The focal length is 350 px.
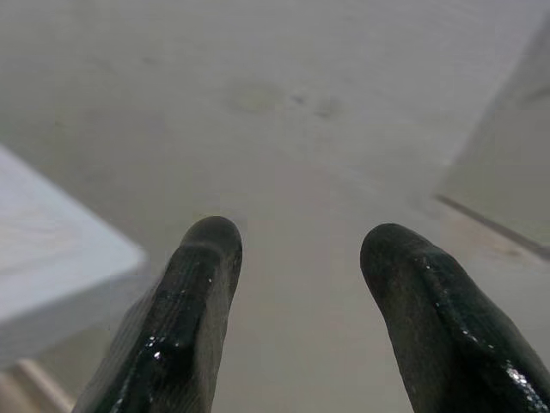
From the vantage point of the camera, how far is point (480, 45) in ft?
1.04

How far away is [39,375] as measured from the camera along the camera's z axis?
0.87 metres

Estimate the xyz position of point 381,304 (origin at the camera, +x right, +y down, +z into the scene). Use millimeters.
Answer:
(28, 26, 92)

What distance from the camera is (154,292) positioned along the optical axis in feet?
0.21

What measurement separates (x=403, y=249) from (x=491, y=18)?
1.093ft

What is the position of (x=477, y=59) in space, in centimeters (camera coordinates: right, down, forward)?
(18.7, -13.4, 32.1)

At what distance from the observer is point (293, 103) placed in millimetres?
403

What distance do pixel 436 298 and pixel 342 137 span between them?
33.7 centimetres

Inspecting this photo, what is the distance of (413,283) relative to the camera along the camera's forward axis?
7.3cm

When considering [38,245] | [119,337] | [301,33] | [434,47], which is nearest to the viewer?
[119,337]

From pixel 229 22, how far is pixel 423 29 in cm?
21.8

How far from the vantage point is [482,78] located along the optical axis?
322 millimetres

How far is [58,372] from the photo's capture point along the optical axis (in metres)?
0.85

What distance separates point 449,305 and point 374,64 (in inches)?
13.57

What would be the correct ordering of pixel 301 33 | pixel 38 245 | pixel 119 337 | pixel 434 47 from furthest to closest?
pixel 301 33 > pixel 434 47 > pixel 38 245 > pixel 119 337

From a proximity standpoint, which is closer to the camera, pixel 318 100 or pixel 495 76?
pixel 495 76

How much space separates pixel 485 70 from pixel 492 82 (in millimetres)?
13

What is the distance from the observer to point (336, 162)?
39.5 centimetres

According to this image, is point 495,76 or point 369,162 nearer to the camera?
point 495,76

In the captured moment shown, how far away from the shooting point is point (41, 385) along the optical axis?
2.843ft

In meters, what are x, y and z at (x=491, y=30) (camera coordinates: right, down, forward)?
(0.195, -0.157, 0.313)

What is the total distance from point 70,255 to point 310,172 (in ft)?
0.84

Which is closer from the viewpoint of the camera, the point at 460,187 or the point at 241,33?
the point at 460,187
